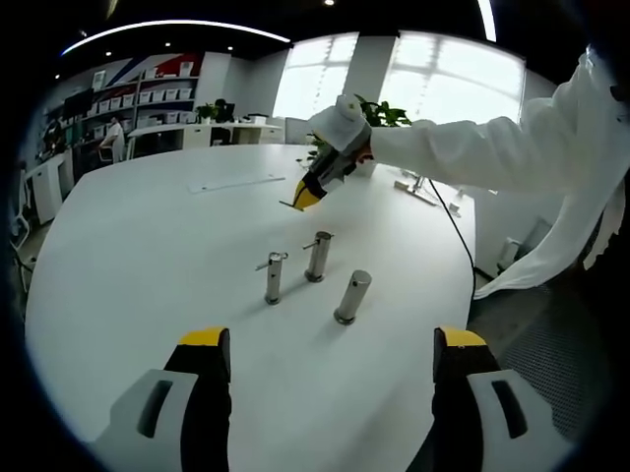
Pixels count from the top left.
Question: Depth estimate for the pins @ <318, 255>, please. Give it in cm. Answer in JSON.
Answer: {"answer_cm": 25.1}

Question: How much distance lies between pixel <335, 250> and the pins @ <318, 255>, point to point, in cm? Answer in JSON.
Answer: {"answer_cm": 9.6}

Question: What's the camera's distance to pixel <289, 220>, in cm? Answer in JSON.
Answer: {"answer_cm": 39.1}

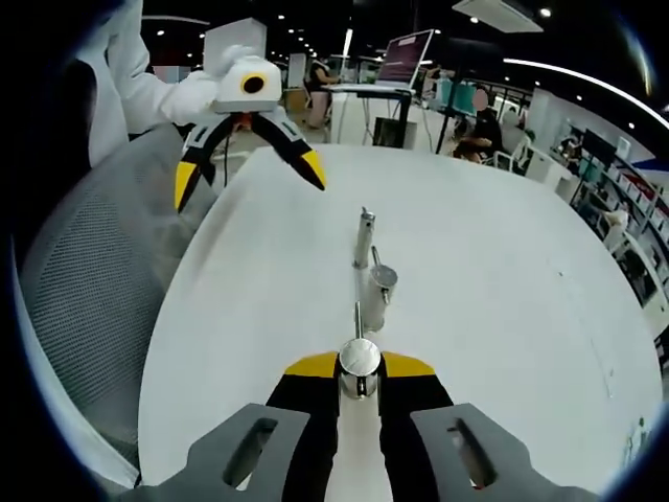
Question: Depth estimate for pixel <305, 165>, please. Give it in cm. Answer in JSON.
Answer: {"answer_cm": 23.0}

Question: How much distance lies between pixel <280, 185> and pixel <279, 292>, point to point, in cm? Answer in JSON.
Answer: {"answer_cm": 22.6}

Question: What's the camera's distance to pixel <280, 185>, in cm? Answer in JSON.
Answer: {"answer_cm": 36.0}

